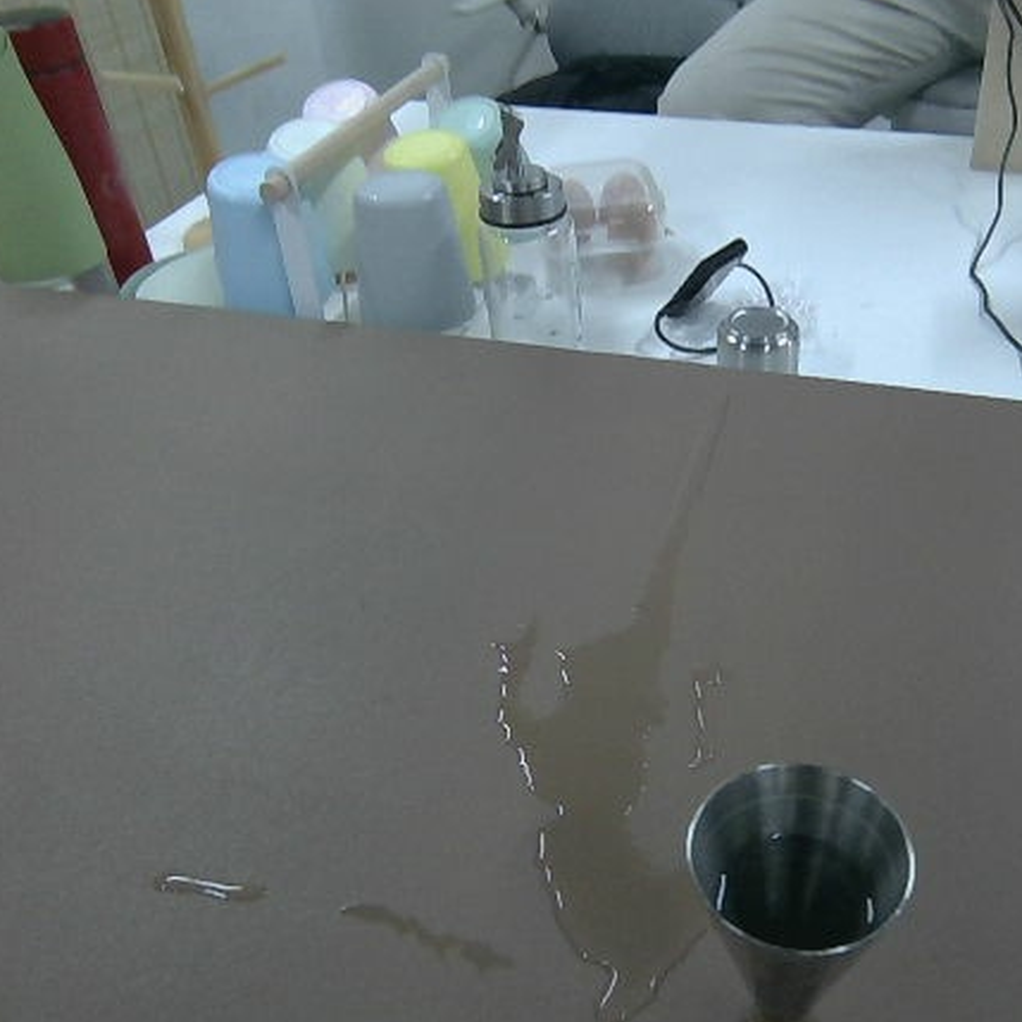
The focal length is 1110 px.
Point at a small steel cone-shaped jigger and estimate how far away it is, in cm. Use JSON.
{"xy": [799, 854], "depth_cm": 25.8}
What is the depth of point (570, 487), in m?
0.530
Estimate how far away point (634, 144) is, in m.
1.168
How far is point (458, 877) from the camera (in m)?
0.365
